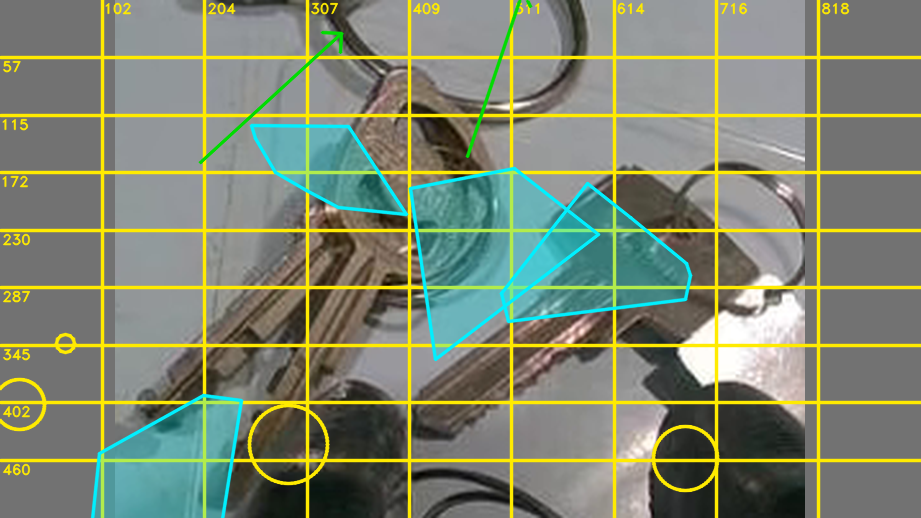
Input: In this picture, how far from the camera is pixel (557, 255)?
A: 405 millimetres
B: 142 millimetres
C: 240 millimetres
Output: B
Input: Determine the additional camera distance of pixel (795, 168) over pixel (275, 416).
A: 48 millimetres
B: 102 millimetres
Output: A
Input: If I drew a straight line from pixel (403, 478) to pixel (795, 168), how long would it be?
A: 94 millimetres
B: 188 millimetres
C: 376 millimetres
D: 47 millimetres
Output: A
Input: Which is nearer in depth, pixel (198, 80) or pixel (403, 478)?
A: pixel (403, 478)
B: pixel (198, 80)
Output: A
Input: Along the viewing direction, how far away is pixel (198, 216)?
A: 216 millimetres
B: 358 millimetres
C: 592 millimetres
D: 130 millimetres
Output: D
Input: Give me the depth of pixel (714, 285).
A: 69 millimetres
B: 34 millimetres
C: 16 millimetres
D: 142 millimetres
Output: D
